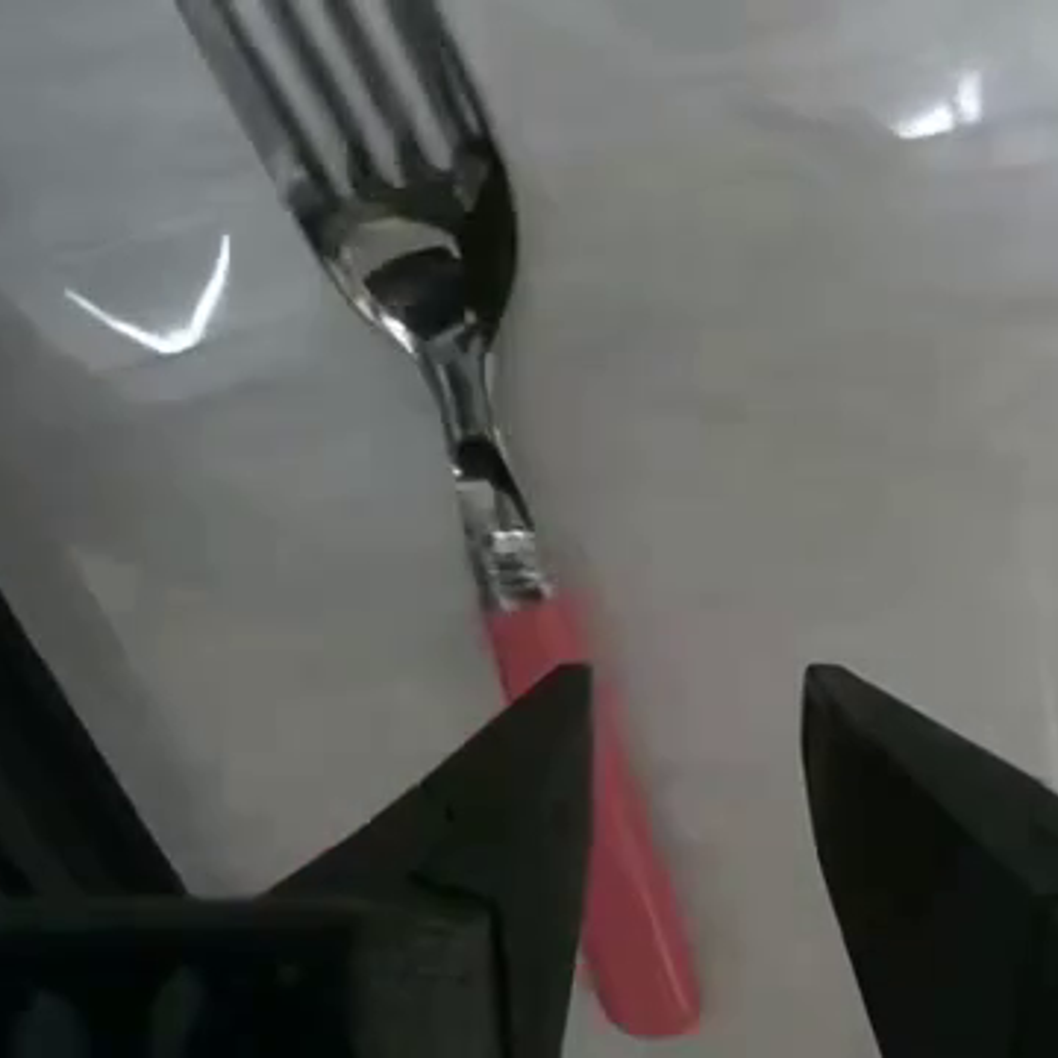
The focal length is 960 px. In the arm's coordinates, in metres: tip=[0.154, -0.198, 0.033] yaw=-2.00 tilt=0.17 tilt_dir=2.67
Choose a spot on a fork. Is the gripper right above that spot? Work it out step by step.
Fork: pixel (459, 442)
Going straight down, the gripper lands at: (691, 603)
Offset right in the picture ≈ -0.029 m
Offset up in the picture ≈ 0.023 m
Picture right, in the arm's axes = (cos(yaw), sin(yaw)) = (cos(-2.00), sin(-2.00)) = (-0.416, -0.909)
Picture up, in the arm's axes = (-sin(yaw), cos(yaw)) = (0.909, -0.416)
Move = offset right · picture right + offset up · picture up = -0.029 · (-0.416, -0.909) + 0.023 · (0.909, -0.416) = (0.033, 0.017) m
Target = tip + move = (0.154, -0.198) + (0.033, 0.017) = (0.187, -0.181) m
Distance to move = √(0.033² + 0.017²) = 0.037 m
Lined up (within 0.02 m)? 0.037 ≥ 0.02, so no
